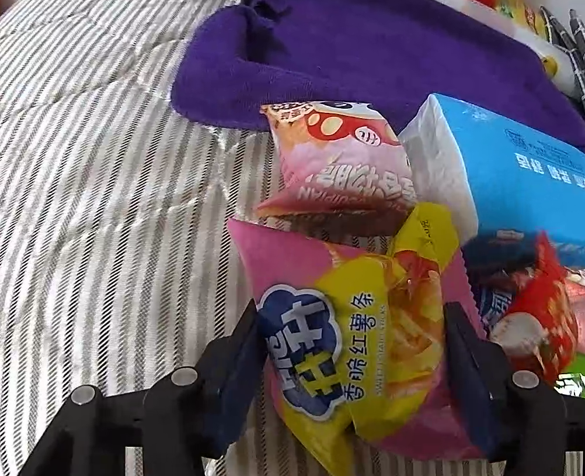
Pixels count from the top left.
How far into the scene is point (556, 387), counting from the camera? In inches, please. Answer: 4.5 in
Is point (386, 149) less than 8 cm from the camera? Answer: no
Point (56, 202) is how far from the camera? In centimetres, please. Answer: 14.9 cm
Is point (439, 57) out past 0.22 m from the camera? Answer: yes
